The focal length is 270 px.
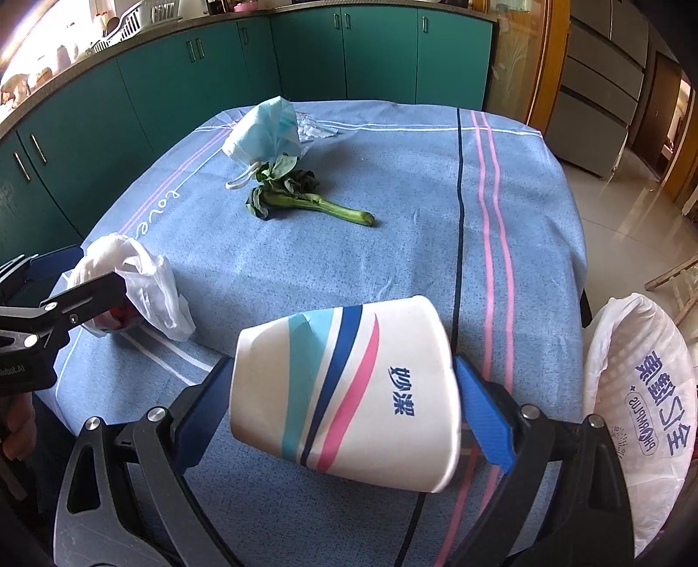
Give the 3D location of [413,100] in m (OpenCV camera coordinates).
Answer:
(0.418, -1.117, 1.337)

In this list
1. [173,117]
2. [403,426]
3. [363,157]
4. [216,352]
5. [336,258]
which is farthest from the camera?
[173,117]

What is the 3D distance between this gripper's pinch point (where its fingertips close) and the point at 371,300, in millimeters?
40

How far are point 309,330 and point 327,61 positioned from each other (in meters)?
1.726

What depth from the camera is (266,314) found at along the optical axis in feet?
0.502

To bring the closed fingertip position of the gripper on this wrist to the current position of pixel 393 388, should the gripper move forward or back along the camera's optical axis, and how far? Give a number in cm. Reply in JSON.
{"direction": "back", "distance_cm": 3.3}

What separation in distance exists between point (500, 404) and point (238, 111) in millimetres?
534

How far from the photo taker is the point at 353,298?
0.157 metres

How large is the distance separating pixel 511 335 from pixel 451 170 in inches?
6.23

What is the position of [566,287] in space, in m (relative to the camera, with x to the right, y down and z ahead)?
(0.153, 0.003, 0.140)

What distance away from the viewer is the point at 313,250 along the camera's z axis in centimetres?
17.9

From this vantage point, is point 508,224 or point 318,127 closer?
point 508,224

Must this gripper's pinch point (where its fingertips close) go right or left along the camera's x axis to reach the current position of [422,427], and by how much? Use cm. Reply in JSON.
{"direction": "right", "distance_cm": 2.8}

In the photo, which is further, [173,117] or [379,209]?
[173,117]

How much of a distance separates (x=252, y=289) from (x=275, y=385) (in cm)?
8.4

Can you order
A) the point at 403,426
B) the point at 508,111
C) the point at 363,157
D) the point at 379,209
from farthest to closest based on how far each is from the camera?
1. the point at 508,111
2. the point at 363,157
3. the point at 379,209
4. the point at 403,426

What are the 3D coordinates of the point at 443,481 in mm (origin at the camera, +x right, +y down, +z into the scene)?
(39, 78, 79)

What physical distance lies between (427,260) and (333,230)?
68 millimetres

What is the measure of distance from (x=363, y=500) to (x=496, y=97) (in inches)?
66.08

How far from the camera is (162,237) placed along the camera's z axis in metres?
0.204

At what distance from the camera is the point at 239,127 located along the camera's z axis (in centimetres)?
19.7

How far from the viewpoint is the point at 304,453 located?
0.082m

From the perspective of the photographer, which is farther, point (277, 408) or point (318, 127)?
point (318, 127)

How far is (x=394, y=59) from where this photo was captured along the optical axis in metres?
1.126

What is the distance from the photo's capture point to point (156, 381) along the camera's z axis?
13.0cm

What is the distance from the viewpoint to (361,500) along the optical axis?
9.5 centimetres

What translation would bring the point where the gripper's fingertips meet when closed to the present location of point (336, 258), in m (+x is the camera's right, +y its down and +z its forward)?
(-0.007, -0.052, 0.045)
